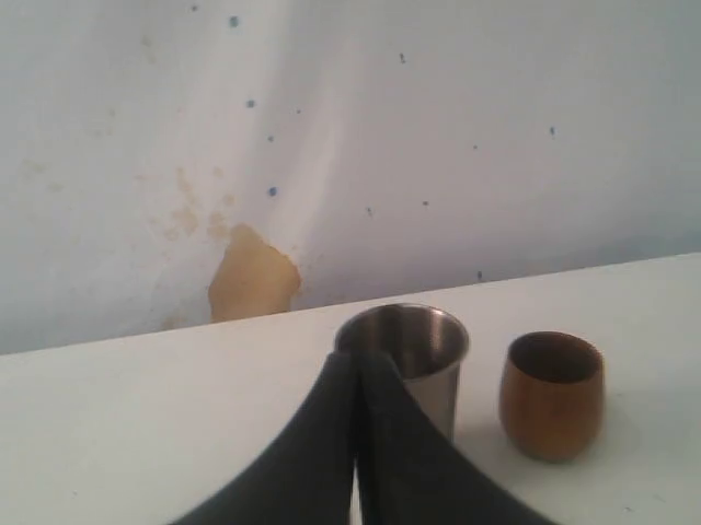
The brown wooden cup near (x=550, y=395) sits 384 mm from the camera.
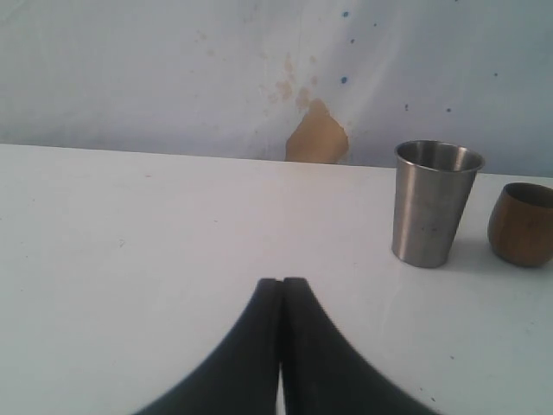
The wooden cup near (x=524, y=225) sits 455 mm from the camera.
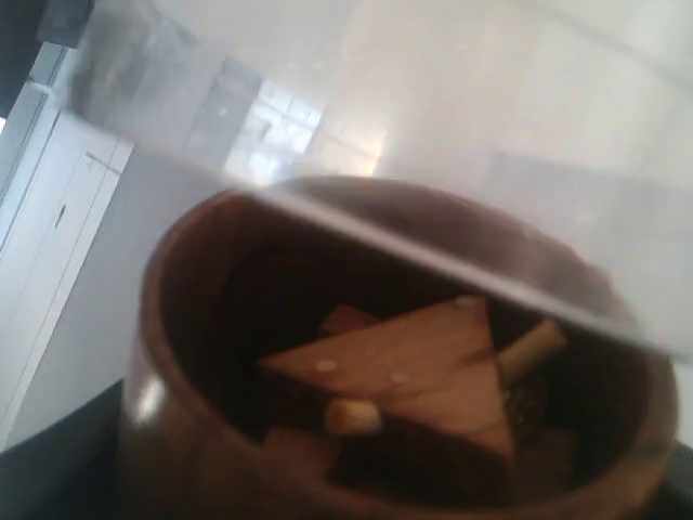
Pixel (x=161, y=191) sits 1524 mm from the camera.
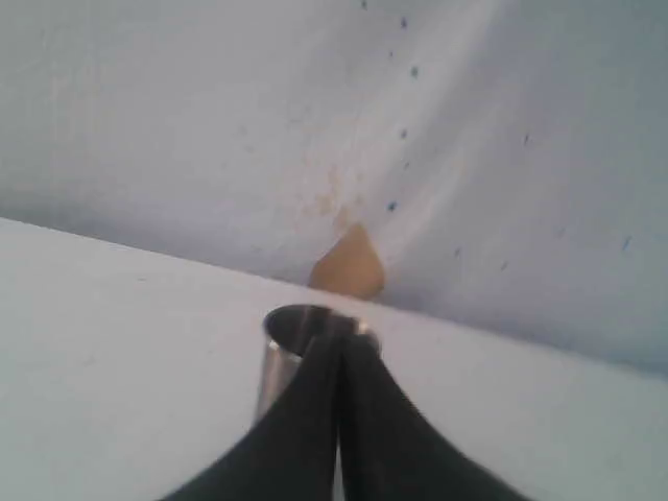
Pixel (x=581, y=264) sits 763 mm from the camera.
